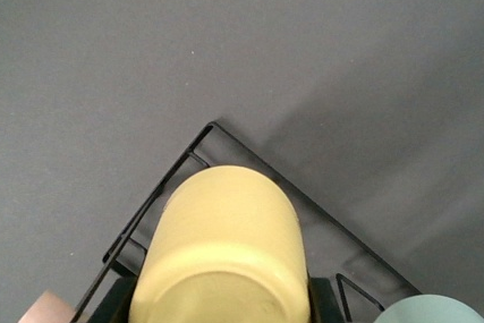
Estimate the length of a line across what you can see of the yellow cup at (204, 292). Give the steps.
True size: about 5.3 cm
Edges: (134, 292), (307, 292)
Size in pixels = 307 - 134 = 173 px
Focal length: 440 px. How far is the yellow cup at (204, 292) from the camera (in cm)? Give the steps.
Depth = focal length * true size / size in pixels = 440 * 5.3 / 173 = 13.5 cm
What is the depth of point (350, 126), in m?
0.311
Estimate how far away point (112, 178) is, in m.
0.317
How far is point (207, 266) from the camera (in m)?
0.130
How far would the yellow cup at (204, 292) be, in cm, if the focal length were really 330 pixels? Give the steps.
Depth = focal length * true size / size in pixels = 330 * 5.3 / 173 = 10.1 cm
